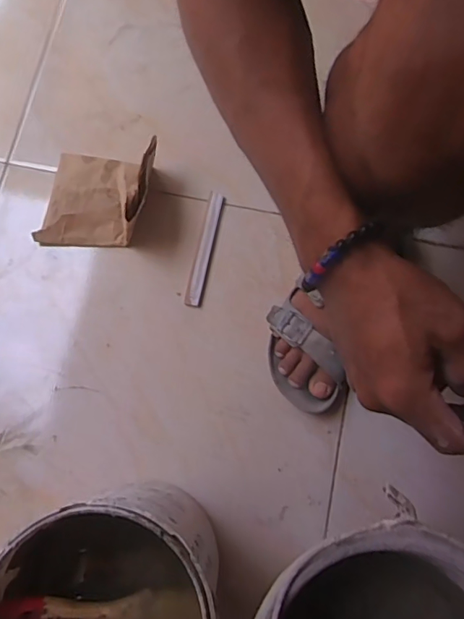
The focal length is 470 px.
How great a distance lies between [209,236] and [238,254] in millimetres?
44

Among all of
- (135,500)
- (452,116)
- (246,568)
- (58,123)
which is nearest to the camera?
(452,116)

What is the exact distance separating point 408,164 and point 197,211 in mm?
438

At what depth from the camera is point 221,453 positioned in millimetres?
548

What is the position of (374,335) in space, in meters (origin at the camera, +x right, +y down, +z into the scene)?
(0.077, 0.014, 0.256)

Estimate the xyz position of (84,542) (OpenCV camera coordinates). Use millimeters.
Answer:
(-131, 207, 420)

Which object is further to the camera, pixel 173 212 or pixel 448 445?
pixel 173 212

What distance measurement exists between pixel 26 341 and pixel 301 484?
0.372 metres

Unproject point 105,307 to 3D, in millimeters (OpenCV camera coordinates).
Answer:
(-159, -2, 593)

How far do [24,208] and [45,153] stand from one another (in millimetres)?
81

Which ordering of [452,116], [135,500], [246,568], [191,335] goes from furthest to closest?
[191,335], [246,568], [135,500], [452,116]

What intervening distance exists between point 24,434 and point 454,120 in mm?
544

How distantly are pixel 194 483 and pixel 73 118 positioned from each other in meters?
0.503

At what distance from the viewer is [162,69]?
67.8cm

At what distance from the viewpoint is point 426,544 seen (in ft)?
1.243

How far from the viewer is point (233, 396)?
572 mm

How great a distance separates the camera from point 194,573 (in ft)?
1.162

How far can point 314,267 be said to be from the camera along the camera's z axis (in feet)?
0.903

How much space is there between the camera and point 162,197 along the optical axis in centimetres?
62.7

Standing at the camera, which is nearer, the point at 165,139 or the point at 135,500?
the point at 135,500

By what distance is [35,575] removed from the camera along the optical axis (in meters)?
0.397

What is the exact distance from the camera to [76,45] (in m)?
0.678

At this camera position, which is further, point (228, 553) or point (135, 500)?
point (228, 553)
